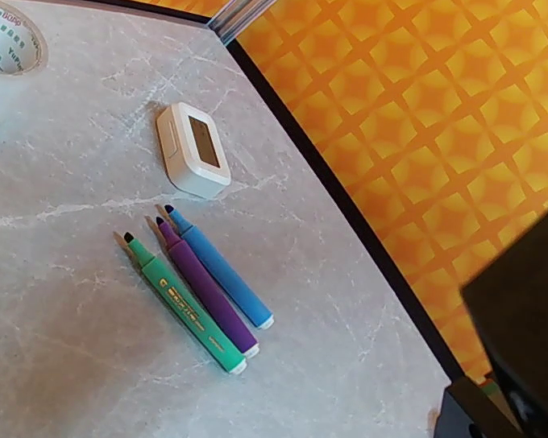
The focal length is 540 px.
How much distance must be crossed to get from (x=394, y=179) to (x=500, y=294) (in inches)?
26.37

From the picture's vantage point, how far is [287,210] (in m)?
0.57

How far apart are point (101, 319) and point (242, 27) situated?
0.57m

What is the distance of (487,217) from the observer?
682mm

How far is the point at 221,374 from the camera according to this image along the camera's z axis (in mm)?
361

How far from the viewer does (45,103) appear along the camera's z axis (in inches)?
14.98

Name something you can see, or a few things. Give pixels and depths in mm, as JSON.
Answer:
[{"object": "screen", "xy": [205, 142], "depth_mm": 476}]

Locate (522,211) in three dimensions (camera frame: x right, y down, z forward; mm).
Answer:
(325, -16, 659)

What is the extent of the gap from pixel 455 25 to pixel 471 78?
0.08 m

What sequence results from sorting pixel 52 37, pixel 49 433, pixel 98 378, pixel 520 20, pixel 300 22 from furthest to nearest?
pixel 300 22, pixel 520 20, pixel 52 37, pixel 98 378, pixel 49 433

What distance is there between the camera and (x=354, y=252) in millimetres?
642

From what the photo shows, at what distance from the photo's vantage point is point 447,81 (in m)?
0.68

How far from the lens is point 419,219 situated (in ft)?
2.38

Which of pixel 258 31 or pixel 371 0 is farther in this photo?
pixel 258 31

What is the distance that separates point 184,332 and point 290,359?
0.11 metres

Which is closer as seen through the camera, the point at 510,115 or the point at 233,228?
the point at 233,228

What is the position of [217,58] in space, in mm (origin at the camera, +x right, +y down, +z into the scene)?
(-72, -207, 671)

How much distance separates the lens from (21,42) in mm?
348
